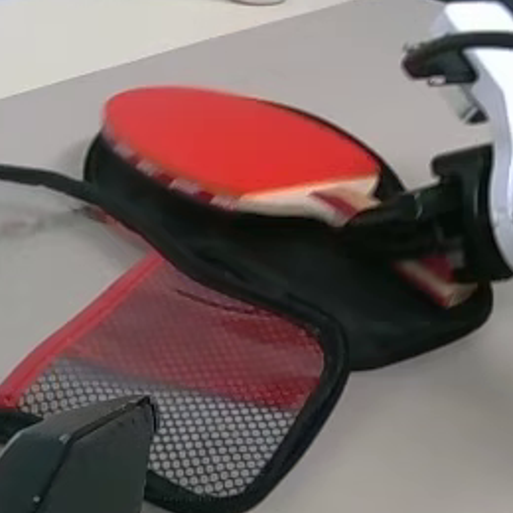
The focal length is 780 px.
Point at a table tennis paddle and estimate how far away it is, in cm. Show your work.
Pixel: (293, 146)
Opposite edges: (103, 127), (380, 182)
Size in pixels = √((380 − 103)² + (182 − 127)²) = 282 px
Actual size ≈ 16.0 cm
Distance = focal length × actual size / size in pixels = 780 × 16.0 / 282 = 44.3 cm
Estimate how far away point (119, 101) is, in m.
0.46
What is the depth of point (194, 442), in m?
0.30
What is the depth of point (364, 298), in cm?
37.7
